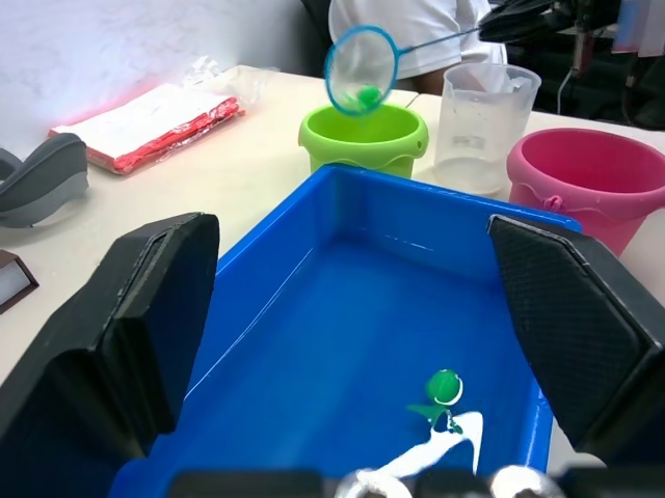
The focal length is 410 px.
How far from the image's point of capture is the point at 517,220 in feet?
0.29

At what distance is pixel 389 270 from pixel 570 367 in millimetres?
266

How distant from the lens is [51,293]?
0.35 metres

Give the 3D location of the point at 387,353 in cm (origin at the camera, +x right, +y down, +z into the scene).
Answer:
(3.6, 7.0, 26.9)

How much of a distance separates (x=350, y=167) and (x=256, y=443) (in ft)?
0.69

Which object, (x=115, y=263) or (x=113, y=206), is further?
(x=113, y=206)

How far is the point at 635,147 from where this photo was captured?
1.052 ft

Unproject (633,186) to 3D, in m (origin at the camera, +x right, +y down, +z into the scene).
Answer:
(0.244, -0.049, 0.326)

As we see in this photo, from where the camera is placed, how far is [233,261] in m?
0.25

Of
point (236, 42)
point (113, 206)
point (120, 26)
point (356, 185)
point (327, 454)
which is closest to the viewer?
point (327, 454)

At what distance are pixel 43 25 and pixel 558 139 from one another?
0.64 metres

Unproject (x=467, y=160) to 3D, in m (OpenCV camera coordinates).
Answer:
(0.144, -0.092, 0.435)

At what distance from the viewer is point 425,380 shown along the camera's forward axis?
0.819 ft

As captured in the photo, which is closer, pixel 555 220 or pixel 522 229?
pixel 522 229

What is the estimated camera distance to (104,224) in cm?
43.3

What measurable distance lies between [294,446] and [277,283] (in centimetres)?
11.8

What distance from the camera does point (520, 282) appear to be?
8.5cm

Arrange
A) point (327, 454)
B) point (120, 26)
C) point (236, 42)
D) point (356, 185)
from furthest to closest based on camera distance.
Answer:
point (236, 42) > point (120, 26) > point (356, 185) > point (327, 454)

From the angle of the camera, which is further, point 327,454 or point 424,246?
point 424,246

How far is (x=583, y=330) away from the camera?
66 mm

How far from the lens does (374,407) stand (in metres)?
0.24

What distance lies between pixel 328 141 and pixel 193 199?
0.662ft

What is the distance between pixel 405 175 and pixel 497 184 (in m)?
0.14
